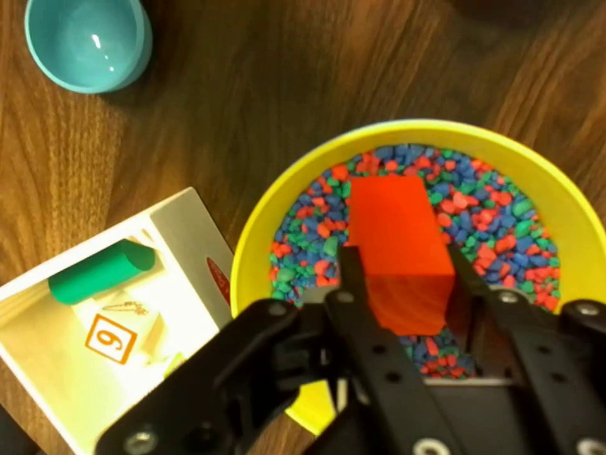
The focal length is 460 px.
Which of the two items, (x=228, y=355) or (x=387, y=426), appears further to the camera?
(x=228, y=355)

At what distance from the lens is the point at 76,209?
0.310 m

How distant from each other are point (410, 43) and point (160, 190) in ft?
0.570

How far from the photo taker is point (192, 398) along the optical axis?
0.089m

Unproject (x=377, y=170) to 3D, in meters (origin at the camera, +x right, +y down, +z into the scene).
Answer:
(0.036, -0.028, 0.222)

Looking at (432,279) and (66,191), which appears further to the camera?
(66,191)

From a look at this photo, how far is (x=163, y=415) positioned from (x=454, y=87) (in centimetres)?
22.8

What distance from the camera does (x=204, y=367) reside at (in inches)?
3.84

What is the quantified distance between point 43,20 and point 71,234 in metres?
0.135

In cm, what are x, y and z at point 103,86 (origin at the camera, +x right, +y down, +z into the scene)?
(-10.3, -7.3, 24.1)

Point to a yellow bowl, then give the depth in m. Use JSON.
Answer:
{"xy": [583, 247], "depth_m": 0.203}

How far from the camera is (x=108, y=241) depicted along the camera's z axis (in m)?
0.242

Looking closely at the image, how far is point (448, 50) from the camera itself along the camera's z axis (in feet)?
0.809

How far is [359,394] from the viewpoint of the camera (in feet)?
0.287

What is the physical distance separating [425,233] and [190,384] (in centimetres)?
10.4

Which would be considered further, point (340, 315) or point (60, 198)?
point (60, 198)

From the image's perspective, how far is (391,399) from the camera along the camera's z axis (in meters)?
0.080

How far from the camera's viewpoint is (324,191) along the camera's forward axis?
0.742 feet
